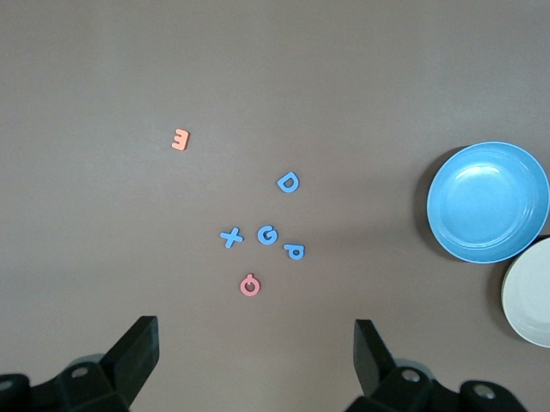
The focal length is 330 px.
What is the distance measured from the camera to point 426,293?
22.36 inches

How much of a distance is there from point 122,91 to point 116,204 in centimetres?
18.2

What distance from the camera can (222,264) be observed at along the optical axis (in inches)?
22.40

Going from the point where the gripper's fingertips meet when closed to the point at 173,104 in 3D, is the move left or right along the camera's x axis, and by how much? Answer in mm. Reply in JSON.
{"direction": "left", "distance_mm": 153}

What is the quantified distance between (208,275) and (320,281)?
19.4 cm

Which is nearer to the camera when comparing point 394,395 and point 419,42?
point 394,395

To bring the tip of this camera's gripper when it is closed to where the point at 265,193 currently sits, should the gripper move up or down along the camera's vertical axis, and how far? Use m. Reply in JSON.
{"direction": "up", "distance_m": 0.089}

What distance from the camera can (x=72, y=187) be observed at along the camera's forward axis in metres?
0.549

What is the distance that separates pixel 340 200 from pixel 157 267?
332 millimetres

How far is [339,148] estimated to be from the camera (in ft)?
1.740

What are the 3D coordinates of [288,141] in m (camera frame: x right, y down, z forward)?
(0.017, -0.109, 0.530)

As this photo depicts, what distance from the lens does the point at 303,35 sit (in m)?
0.504

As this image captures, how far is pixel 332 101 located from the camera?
51.8cm

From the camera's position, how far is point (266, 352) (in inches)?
23.46

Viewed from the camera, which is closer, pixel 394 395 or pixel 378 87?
pixel 394 395

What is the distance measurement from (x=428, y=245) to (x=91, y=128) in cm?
58.3

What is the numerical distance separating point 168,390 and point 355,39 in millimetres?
686

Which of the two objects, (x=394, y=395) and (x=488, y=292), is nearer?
(x=394, y=395)

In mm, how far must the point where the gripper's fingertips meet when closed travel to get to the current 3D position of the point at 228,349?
479

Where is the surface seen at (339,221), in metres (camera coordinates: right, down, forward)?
(0.101, 0.019, 0.552)

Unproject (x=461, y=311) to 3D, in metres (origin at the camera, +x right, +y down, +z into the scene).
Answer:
(0.316, 0.175, 0.570)

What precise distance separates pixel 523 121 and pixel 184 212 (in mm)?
556

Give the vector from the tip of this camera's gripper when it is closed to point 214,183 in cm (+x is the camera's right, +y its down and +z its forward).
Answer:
(-9.3, -10.5, 37.8)

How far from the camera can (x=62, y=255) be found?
0.574m

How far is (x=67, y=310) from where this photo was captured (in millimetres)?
593
